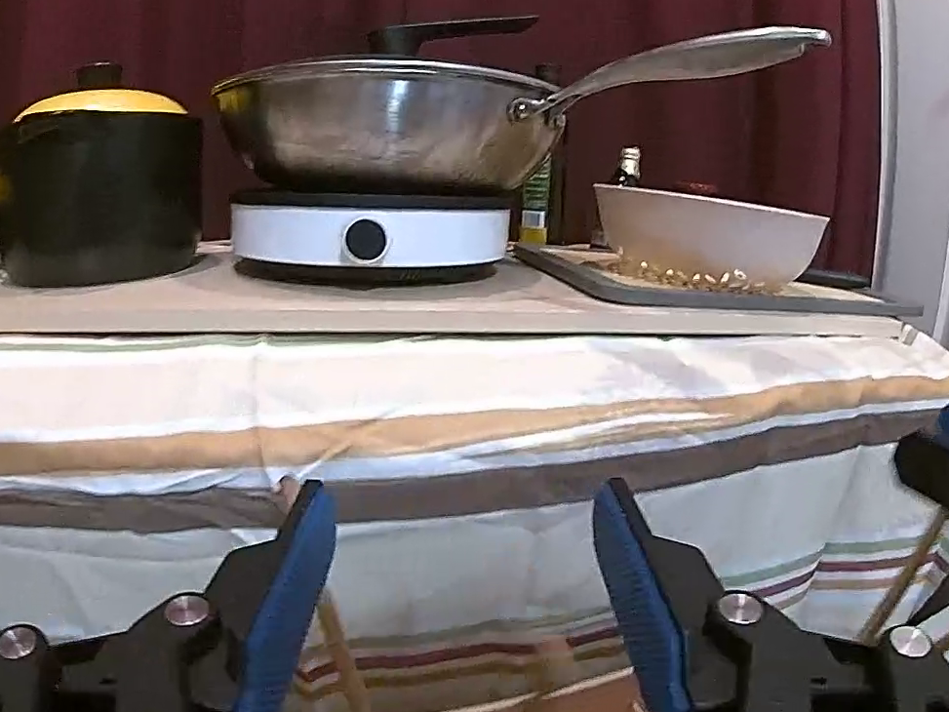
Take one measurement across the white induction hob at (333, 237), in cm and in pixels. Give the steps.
Physical size ≈ 23.3 cm
Endpoints: (231, 234), (508, 244)
Size in pixels = √((508 - 231)² + (244 - 234)²) = 277 px
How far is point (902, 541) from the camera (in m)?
0.437
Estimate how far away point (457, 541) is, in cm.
35.6
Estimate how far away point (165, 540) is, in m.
0.320
